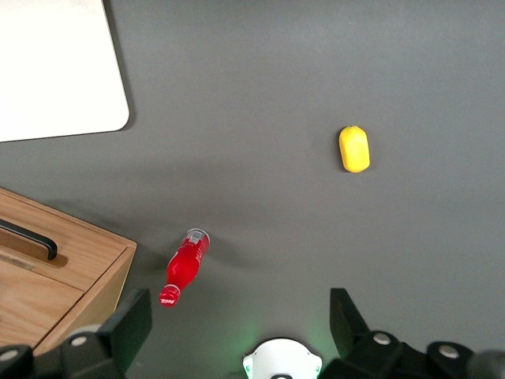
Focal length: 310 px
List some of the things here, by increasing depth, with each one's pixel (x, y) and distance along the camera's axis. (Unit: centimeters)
wooden drawer cabinet: [43, 300], 43.7 cm
yellow object: [353, 144], 50.1 cm
red soda bottle: [184, 266], 51.4 cm
white rectangular board: [60, 74], 52.5 cm

